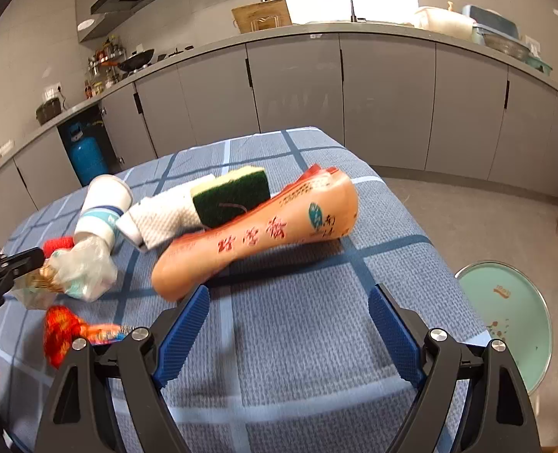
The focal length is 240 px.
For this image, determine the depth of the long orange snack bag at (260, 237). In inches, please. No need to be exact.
6
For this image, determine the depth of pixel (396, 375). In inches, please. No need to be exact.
4
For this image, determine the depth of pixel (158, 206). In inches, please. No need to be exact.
8
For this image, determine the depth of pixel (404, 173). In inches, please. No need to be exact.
42
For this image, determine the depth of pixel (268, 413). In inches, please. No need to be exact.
4
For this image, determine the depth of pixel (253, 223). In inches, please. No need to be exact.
6
